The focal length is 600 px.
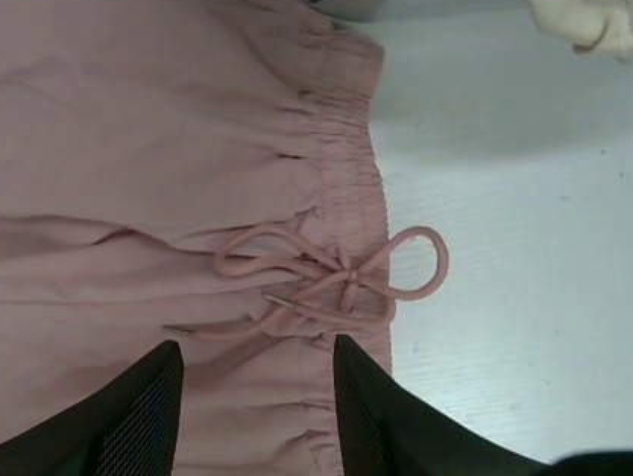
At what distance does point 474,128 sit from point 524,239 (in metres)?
0.07

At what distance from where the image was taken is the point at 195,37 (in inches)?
11.71

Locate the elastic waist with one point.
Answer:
[342, 163]

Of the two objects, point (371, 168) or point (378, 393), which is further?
point (371, 168)

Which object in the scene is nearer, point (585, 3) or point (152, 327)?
point (585, 3)

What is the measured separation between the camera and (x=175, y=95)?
29.1cm

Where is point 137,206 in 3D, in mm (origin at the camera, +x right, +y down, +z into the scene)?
(-89, -16, 293)

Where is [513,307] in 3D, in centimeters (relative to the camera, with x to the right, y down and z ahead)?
(11.1, 4.0, 34.4)

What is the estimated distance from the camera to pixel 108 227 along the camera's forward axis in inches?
11.64

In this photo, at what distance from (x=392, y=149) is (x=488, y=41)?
0.08 m

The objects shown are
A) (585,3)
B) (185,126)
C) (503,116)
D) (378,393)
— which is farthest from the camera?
(503,116)

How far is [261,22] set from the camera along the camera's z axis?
308 mm

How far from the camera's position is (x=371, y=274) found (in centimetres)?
30.3

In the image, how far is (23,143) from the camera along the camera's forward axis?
0.29m

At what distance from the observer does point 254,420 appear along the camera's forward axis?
30.8 cm

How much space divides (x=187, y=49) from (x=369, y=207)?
0.12m

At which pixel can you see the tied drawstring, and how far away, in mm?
(342, 277), 299 mm

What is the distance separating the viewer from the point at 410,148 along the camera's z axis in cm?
33.2

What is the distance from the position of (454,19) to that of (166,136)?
0.543 ft
